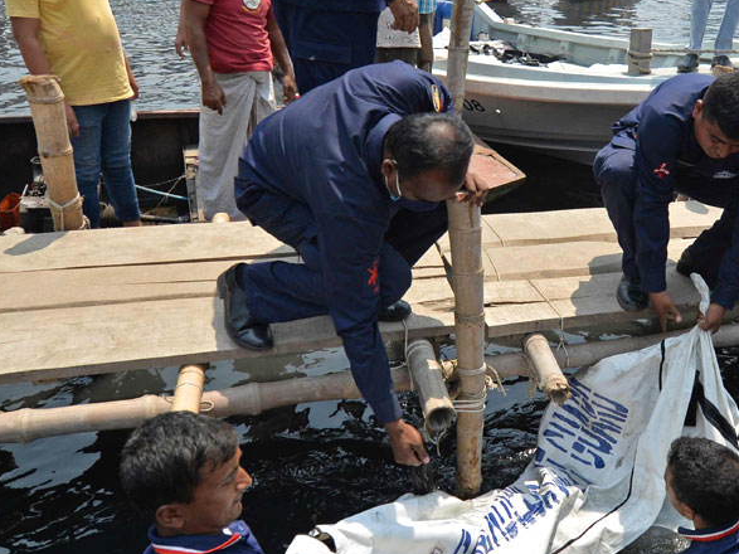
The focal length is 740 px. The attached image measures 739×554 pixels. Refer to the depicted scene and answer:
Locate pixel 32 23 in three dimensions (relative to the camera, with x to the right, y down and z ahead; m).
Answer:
(-1.77, -1.36, 4.16)

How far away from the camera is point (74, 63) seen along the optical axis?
4363 millimetres

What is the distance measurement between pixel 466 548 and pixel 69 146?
9.24 ft

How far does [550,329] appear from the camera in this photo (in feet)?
11.4

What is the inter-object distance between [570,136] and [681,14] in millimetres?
16716

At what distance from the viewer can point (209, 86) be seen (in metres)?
4.89

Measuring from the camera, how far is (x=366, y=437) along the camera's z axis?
13.7ft

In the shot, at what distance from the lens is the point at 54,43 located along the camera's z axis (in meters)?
4.29

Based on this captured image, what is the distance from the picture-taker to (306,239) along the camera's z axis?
3165 millimetres

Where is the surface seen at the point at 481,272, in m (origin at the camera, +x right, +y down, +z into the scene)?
(0.43, -0.02, 2.73)

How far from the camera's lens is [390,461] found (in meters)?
3.98

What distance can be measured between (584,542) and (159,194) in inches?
186

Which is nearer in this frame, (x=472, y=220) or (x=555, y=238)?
(x=472, y=220)

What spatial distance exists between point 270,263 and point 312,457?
1.24 meters

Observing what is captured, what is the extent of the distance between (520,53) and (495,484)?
5467 mm

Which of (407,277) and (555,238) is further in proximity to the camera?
(555,238)

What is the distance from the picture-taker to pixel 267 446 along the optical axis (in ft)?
13.7

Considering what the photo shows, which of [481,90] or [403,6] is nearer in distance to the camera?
[403,6]

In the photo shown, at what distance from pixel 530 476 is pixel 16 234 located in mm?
2929

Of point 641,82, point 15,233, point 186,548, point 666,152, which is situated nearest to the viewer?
point 186,548

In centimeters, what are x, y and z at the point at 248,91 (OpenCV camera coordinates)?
(-79, -127, 511)

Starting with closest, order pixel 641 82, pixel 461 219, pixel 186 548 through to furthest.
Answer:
pixel 186 548 < pixel 461 219 < pixel 641 82

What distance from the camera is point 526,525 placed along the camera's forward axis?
2960 mm
